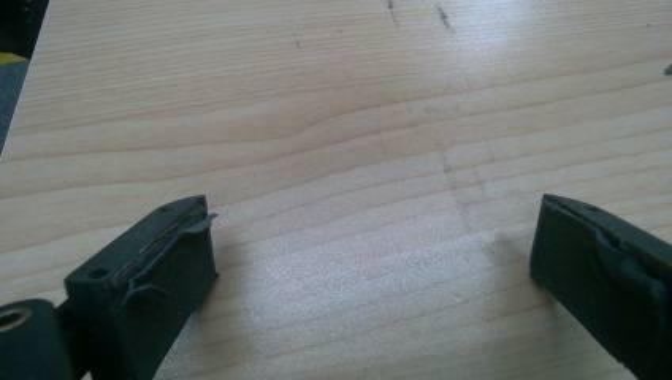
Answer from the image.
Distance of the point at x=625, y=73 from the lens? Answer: Approximately 13.2 centimetres.
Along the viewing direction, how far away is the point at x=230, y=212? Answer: Approximately 10.7 centimetres.
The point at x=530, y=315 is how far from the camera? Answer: 9.3 centimetres, roughly.
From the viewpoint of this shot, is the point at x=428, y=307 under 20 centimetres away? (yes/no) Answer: yes
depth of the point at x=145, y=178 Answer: 11.3 centimetres.
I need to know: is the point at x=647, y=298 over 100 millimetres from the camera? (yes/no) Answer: no
